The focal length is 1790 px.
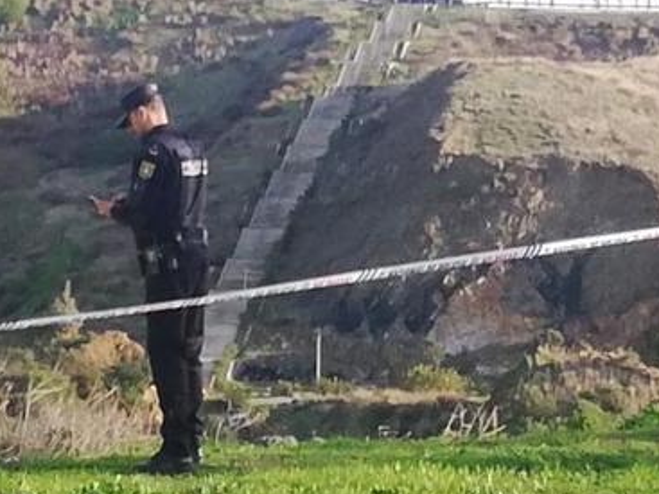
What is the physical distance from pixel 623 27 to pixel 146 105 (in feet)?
147

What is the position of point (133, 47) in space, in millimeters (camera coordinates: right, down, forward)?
(-5852, -5967, 53336)

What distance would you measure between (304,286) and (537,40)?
42750mm

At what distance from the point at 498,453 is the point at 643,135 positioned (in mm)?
24964

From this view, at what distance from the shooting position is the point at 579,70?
39253 millimetres

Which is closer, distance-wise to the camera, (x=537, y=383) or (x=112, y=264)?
(x=537, y=383)

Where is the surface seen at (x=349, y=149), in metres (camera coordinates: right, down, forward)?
(0.41, -2.02, 37.47)

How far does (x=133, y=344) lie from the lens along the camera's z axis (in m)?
24.9

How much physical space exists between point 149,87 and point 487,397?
13.0m

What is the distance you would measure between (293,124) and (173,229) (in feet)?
106

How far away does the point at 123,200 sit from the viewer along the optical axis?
8.88 metres

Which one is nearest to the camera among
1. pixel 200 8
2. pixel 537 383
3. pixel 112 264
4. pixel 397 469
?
pixel 397 469

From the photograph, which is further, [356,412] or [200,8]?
[200,8]

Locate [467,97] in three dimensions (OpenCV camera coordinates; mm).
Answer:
(2723, -2944, 35592)

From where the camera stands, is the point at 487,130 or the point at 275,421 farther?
the point at 487,130

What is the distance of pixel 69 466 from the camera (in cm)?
891

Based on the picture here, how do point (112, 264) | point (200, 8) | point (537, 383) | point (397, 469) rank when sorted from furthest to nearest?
point (200, 8) → point (112, 264) → point (537, 383) → point (397, 469)

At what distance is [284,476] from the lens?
8288 mm

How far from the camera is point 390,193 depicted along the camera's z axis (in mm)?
32854

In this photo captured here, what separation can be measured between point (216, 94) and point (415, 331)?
70.1 feet

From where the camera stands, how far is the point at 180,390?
339 inches

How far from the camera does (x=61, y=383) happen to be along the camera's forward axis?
54.3 ft

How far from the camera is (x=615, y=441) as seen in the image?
9966mm
